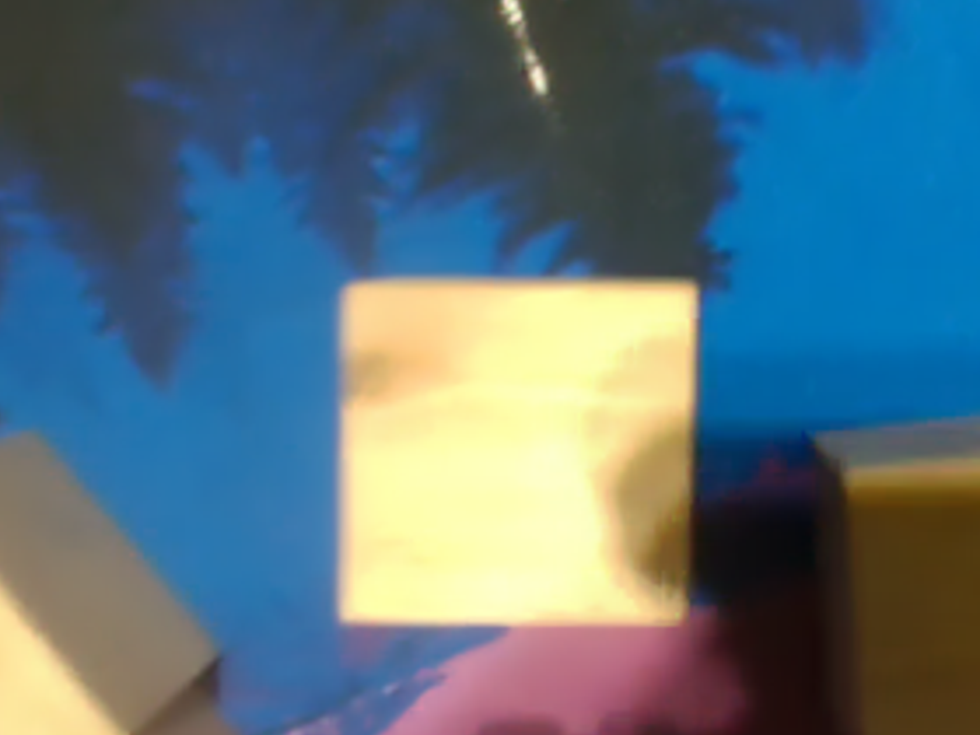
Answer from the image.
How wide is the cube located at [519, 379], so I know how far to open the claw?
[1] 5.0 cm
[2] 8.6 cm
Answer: [1] 5.0 cm
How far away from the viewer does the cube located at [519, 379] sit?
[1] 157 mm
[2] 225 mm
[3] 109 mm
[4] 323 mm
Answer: [2] 225 mm
